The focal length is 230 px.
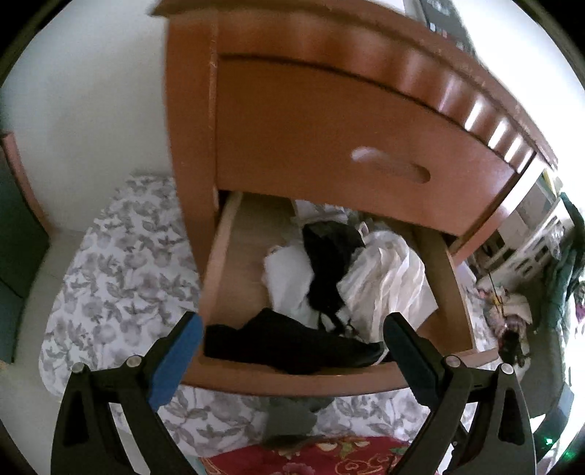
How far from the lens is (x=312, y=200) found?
0.253 m

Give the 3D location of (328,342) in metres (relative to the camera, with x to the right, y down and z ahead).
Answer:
(0.032, 0.078, 0.180)

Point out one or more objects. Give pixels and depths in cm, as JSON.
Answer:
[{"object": "black garment", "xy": [293, 344], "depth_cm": 18.2}]

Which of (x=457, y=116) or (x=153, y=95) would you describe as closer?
(x=457, y=116)

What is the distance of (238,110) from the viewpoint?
0.167m

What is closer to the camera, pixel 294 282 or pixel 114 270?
pixel 294 282

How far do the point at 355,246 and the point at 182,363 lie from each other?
0.216 m

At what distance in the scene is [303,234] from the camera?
244 mm

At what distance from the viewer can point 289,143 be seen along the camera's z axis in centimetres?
19.6

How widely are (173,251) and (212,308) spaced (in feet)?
1.100

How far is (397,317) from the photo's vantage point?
10.0 cm

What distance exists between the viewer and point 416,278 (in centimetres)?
24.8

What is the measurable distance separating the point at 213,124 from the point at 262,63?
7.3 cm

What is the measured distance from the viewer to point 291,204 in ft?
1.237

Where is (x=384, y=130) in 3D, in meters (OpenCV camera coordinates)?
(0.088, -0.113, 0.176)

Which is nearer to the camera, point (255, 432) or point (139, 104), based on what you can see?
point (255, 432)

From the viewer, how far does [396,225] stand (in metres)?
0.411

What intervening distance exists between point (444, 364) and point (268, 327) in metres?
0.165
